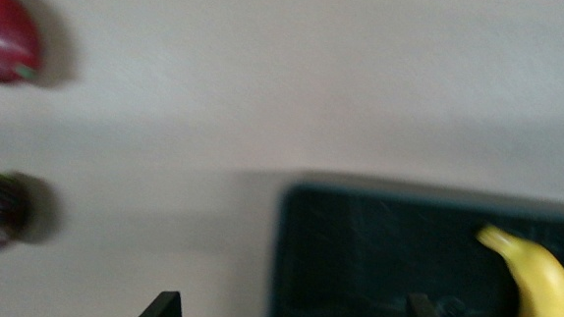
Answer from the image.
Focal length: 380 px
> In a top-to-bottom list of what's in the photo, would the banana at <543, 295> be placed after the red fruit at <16, 48>?
Yes
> If the photo were rotated 180 degrees, would the banana at <543, 295> be to the right or left of the maroon fruit at <10, 209>?
Left
> Starting at the red fruit at <16, 48> in the picture, which horizontal direction leads away from the banana at <543, 295>, right or left?
Left
